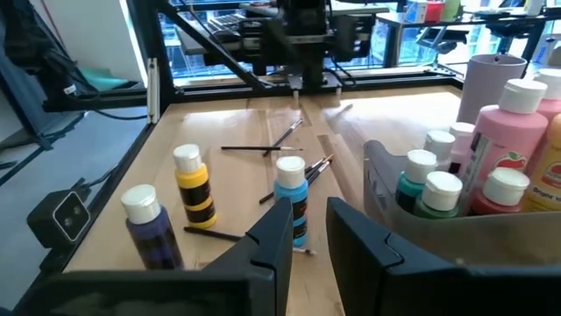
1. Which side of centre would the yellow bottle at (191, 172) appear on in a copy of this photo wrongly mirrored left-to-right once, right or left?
Right.
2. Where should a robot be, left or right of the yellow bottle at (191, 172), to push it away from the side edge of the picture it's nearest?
Left.
